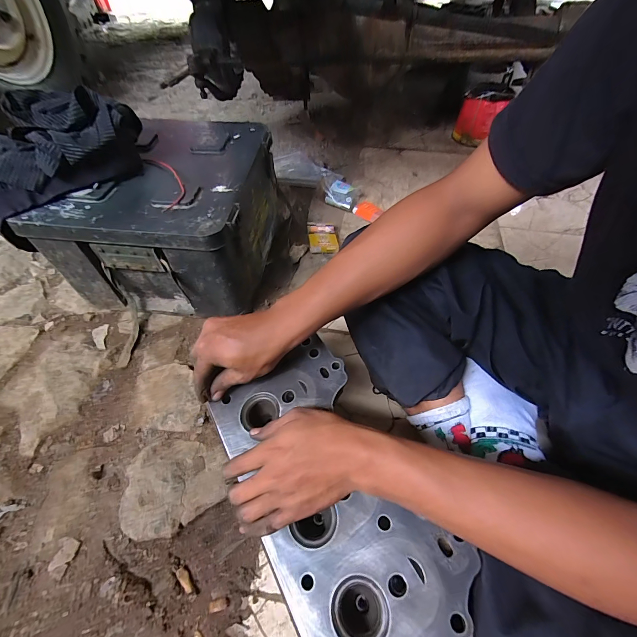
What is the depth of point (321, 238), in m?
0.77
